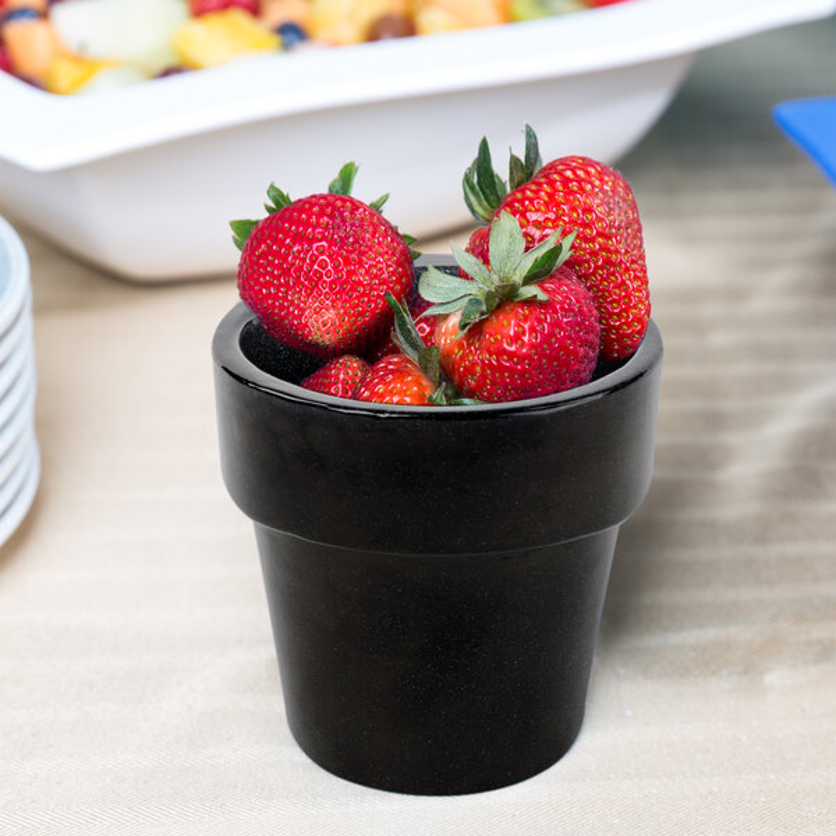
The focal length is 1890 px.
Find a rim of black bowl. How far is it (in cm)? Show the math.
Location: (291, 392)
Opposite edges: (216, 362), (643, 375)
Size in pixels = sqrt((643 - 216)^2 + (375 - 362)^2) = 427 px
Real size ≈ 9.8 cm
Depth = focal length * real size / size in pixels = 1890 * 9.8 / 427 = 43.4 cm
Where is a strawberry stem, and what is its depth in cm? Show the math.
Location: (496, 276)
Opposite edges: (424, 312), (573, 237)
Size in pixels = sqrt((573 - 424)^2 + (312 - 237)^2) = 167 px
Real size ≈ 3.7 cm
Depth = focal length * real size / size in pixels = 1890 * 3.7 / 167 = 41.9 cm
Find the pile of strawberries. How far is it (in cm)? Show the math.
Location: (461, 319)
Opposite edges: (244, 298), (645, 273)
Size in pixels = sqrt((645 - 244)^2 + (298 - 273)^2) = 402 px
Real size ≈ 9.3 cm
Depth = focal length * real size / size in pixels = 1890 * 9.3 / 402 = 43.7 cm
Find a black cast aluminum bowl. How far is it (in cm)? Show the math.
Location: (431, 560)
Opposite edges: (243, 305), (523, 778)
Size in pixels = sqrt((523 - 243)^2 + (778 - 305)^2) = 550 px
Real size ≈ 12.8 cm
Depth = focal length * real size / size in pixels = 1890 * 12.8 / 550 = 44.0 cm
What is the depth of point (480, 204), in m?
0.454
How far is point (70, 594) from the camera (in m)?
0.566
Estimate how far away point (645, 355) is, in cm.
44.0
